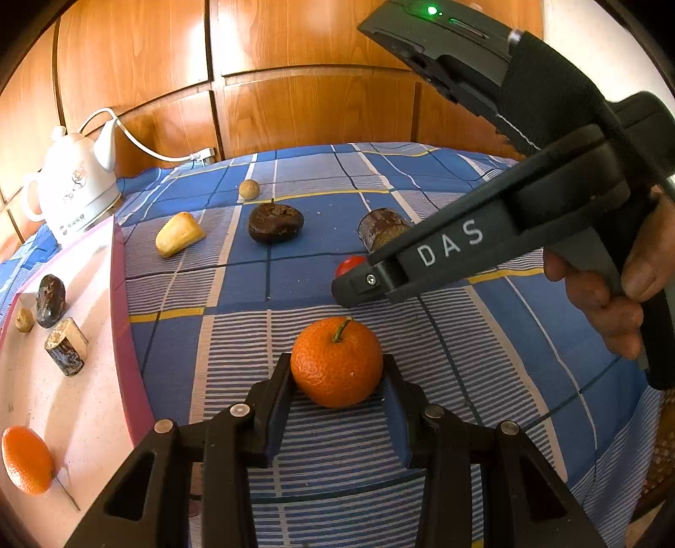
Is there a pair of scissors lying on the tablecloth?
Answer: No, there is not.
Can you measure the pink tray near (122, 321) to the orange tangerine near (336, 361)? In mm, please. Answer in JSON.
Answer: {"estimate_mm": 136}
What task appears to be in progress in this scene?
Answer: Picking up and sorting small food items.
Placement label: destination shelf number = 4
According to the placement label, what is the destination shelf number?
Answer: Shelf 4.
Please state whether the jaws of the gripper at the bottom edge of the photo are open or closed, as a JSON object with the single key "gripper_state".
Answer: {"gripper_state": "open"}
